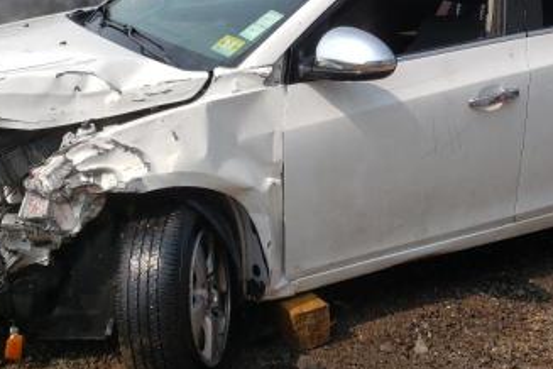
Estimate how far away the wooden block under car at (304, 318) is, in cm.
339.3
